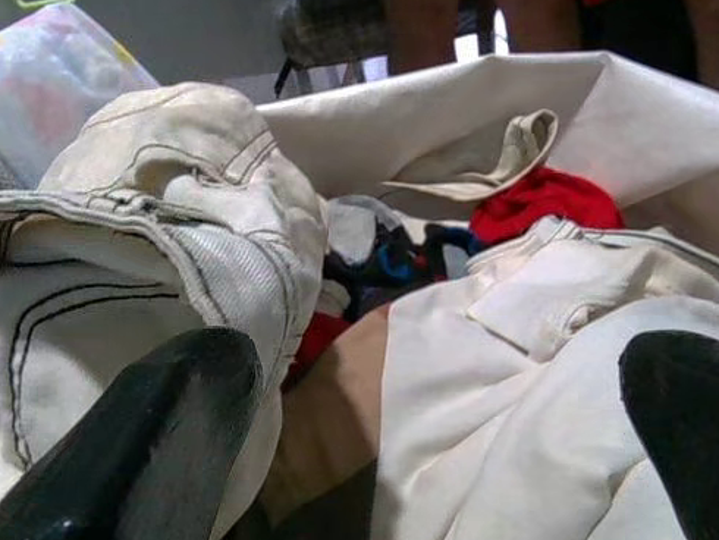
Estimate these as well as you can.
Comparing the point at (244, 408) and the cream garment at pixel (508, 439), the smaller distance from the camera belongs to the point at (244, 408).
From where the picture was taken, the stitched off-white garment at pixel (141, 232) is about 12.9 centimeters away.
From where the picture was taken, the point at (694, 339) is about 8.9 centimeters away.
In camera coordinates, the point at (366, 476) has a depth of 22.7 centimeters.
The nearer to the camera, of the point at (561, 258) and the point at (474, 358), is the point at (474, 358).
